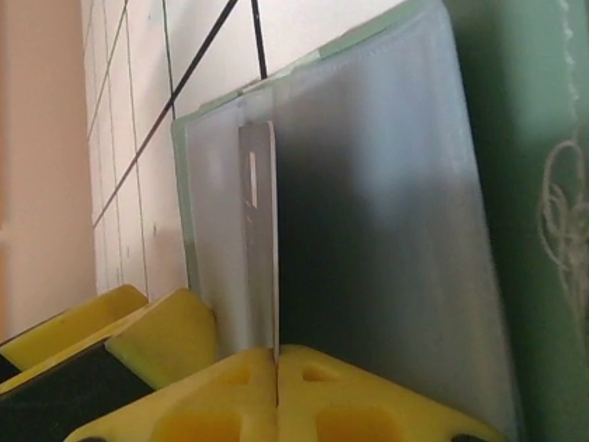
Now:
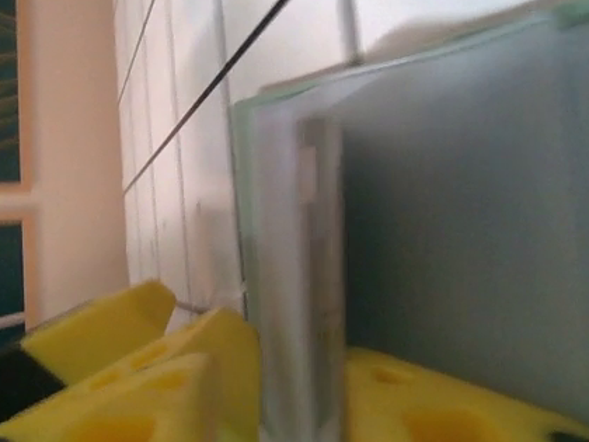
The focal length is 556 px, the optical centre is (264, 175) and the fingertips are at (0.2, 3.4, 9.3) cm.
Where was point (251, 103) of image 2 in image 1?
[190, 117]
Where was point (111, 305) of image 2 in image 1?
[85, 311]
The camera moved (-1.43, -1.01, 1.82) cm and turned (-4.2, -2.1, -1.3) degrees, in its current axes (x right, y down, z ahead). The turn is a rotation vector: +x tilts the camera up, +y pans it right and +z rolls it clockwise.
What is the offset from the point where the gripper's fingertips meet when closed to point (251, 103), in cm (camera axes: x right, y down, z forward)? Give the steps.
Same point in image 1: (190, 117)
Lens distortion: small
With the camera's turn undone = (190, 117) rotated by (4.2, 2.1, 1.3) degrees = (212, 74)
Disparity in x = 212 - 251 = -39 px
Pixels from centre = 212 - 264 = -52 px
Depth = (focal length * move right - pixels from centre * move ahead) / disparity = (556 * (-1.43) - (-52) * 1.82) / (-39) = (-795.08 - (-94.64)) / (-39) = -700.44 / (-39) = 18.0 cm
Right of the camera = (x - centre x) * depth / focal length = (251 - 264) * 18.0 / 556 = -0.4 cm
Down from the camera = (y - centre y) * depth / focal length = (103 - 175) * 18.0 / 556 = -2.3 cm
From the fingertips = (right, down, depth) - fingertips = (-0.4, -2.3, 18.0) - (0.2, 3.4, 9.3) = (-0.6, -5.7, 8.7) cm
Between the fingers? no
